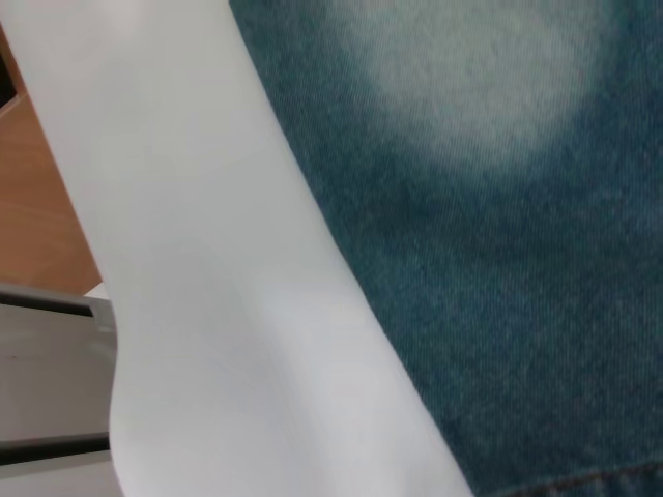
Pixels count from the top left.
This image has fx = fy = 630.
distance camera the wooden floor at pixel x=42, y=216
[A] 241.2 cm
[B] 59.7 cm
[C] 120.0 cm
C
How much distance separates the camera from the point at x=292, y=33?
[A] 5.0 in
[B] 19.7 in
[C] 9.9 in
C
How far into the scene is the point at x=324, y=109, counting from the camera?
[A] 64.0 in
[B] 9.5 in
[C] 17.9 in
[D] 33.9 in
B
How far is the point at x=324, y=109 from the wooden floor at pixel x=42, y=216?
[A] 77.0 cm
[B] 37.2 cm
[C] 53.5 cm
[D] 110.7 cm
D
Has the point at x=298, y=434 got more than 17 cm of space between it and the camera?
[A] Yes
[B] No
A
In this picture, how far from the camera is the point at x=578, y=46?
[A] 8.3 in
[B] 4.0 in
A
